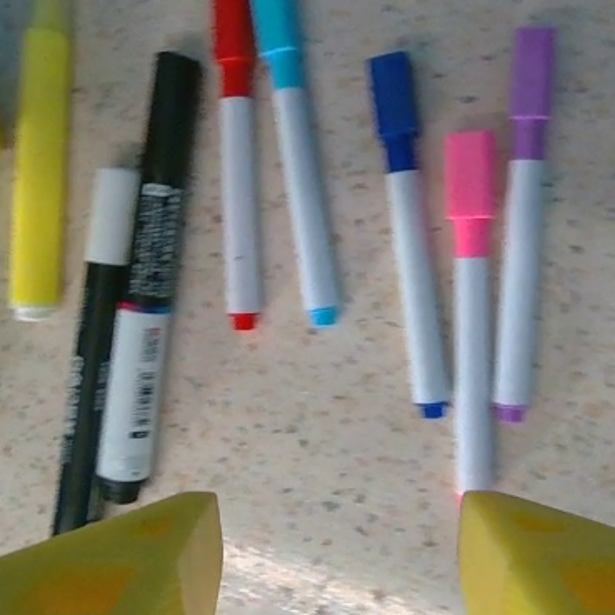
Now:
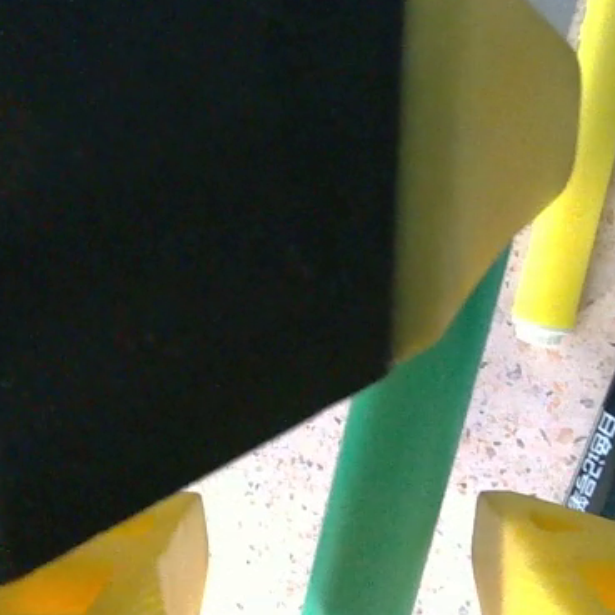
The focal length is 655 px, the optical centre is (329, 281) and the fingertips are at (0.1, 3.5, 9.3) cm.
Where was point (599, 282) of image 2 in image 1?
[71, 268]
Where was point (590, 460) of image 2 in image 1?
[71, 393]
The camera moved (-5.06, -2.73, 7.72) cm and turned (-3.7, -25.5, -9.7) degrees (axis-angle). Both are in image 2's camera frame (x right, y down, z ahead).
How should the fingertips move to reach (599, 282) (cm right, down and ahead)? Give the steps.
Match in image 1: (71, 268)
Lens distortion: small
Corrected for the turn = (71, 268) rotated by (3.7, 25.5, 9.7) degrees = (382, 211)
Disparity in x = 382 - 599 = -217 px
Pixels from centre = 382 - 329 = 53 px
Depth = (focal length * move right - pixels from centre * move ahead) / disparity = (655 * (-5.06) - 53 * 7.72) / (-217) = (-3314.3 - 409.16) / (-217) = -3723.46 / (-217) = 17.2 cm
Right of the camera = (x - centre x) * depth / focal length = (599 - 329) * 17.2 / 655 = 7.1 cm
Down from the camera = (y - centre y) * depth / focal length = (282 - 281) * 17.2 / 655 = 0.0 cm
From the fingertips = (right, down, depth) - fingertips = (7.1, 0.0, 17.2) - (0.1, 3.5, 9.3) = (7.0, -3.5, 7.9) cm
Between the fingers? no
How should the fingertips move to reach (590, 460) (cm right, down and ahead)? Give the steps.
Match in image 1: (71, 393)
Lens distortion: small
Corrected for the turn = (71, 393) rotated by (3.7, 25.5, 9.7) degrees = (364, 325)
Disparity in x = 364 - 590 = -226 px
Pixels from centre = 364 - 329 = 35 px
Depth = (focal length * move right - pixels from centre * move ahead) / disparity = (655 * (-5.06) - 35 * 7.72) / (-226) = (-3314.3 - 270.2) / (-226) = -3584.5 / (-226) = 15.9 cm
Right of the camera = (x - centre x) * depth / focal length = (590 - 329) * 15.9 / 655 = 6.3 cm
Down from the camera = (y - centre y) * depth / focal length = (460 - 281) * 15.9 / 655 = 4.3 cm
From the fingertips = (right, down, depth) - fingertips = (6.3, 4.3, 15.9) - (0.1, 3.5, 9.3) = (6.2, 0.8, 6.6) cm
Between the fingers? no
